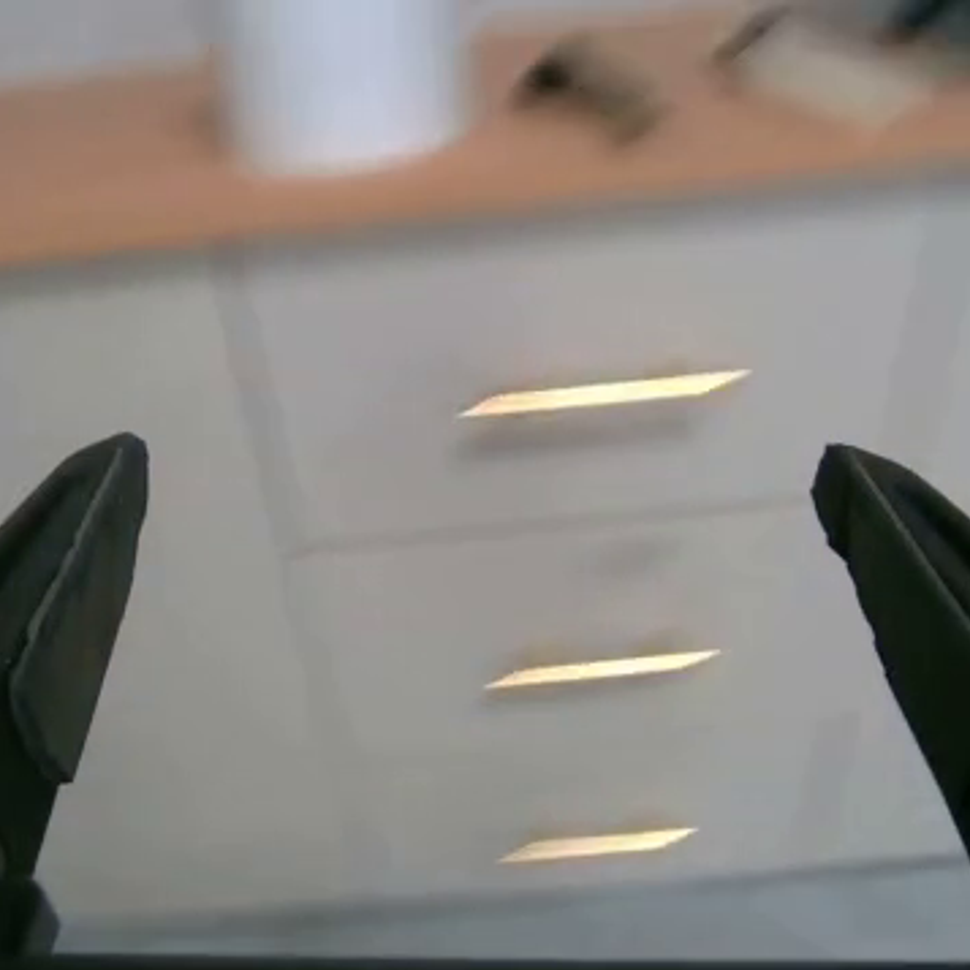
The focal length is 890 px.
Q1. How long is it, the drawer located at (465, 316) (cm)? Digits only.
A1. 36.7

